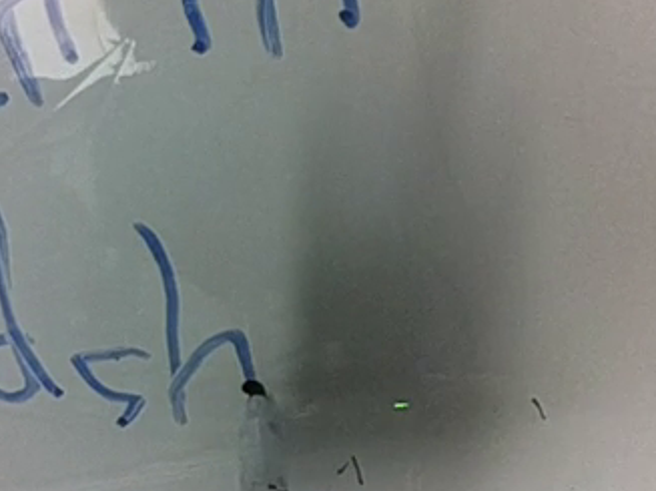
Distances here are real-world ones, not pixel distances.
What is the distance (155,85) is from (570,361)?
107mm

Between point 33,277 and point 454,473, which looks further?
point 454,473

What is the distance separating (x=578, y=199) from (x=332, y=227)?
0.166ft

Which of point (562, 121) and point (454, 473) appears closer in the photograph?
point (562, 121)

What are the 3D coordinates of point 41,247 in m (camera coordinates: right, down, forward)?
(-0.054, 0.000, 0.122)

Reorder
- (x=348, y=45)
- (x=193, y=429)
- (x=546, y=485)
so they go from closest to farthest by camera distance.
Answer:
(x=348, y=45)
(x=193, y=429)
(x=546, y=485)

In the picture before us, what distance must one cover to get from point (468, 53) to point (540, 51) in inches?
0.56

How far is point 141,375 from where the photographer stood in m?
0.137

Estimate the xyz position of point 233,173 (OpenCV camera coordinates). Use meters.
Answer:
(-0.017, -0.013, 0.122)

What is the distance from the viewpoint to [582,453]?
16.5 cm

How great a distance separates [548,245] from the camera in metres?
0.137

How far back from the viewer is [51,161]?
4.56 inches

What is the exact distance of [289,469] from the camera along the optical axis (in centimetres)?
15.3

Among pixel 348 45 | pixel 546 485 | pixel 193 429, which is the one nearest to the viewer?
pixel 348 45

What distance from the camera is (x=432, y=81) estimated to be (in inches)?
4.72

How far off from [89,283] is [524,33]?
3.69 inches

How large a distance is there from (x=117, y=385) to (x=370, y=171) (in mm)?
68

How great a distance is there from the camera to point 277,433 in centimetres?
13.5

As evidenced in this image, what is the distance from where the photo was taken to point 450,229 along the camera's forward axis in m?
0.133

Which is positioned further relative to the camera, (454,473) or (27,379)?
(454,473)

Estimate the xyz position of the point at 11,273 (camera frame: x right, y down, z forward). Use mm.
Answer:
(-61, 5, 123)

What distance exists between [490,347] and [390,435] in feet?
0.100

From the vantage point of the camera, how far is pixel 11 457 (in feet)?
0.465
